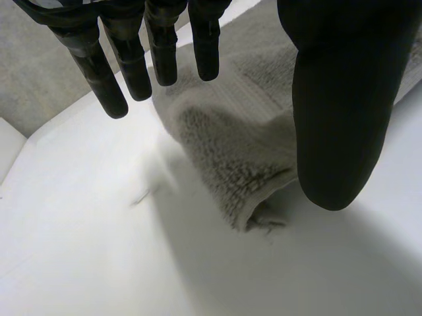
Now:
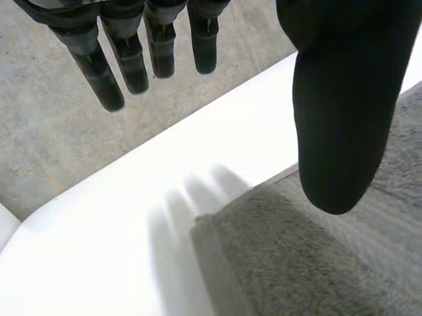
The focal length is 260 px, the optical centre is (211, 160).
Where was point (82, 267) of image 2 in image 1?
[74, 140]
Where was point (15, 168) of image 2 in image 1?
[15, 97]
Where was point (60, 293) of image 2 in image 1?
[63, 151]
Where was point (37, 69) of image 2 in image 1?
[18, 16]
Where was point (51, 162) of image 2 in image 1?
[42, 93]
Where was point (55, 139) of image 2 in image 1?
[42, 74]
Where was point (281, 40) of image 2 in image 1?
out of view
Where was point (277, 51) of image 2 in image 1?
out of view
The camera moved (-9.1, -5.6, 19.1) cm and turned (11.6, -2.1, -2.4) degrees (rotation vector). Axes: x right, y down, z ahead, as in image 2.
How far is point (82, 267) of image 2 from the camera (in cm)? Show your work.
Match in image 1: (74, 140)
Lens distortion: small
Without the rotation = (74, 140) rotated by (-11.6, 2.1, 2.4) degrees = (85, 187)
Disparity in y = 187 - 267 = -80 px
Pixels from centre = 187 - 160 = 27 px
Depth = (focal length · move down - pixels from centre · move ahead) / disparity = (260 · (-5.6) - 27 · 19.1) / (-80) = (-1456 - 515.7) / (-80) = -1971.7 / (-80) = 24.6 cm
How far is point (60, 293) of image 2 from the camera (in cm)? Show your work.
Match in image 1: (63, 151)
Lens distortion: small
Without the rotation = (63, 151) rotated by (-11.6, 2.1, 2.4) degrees = (73, 198)
Disparity in y = 198 - 293 = -95 px
Pixels from centre = 198 - 160 = 38 px
Depth = (focal length · move down - pixels from centre · move ahead) / disparity = (260 · (-5.6) - 38 · 19.1) / (-95) = (-1456 - 725.8) / (-95) = -2181.8 / (-95) = 23.0 cm
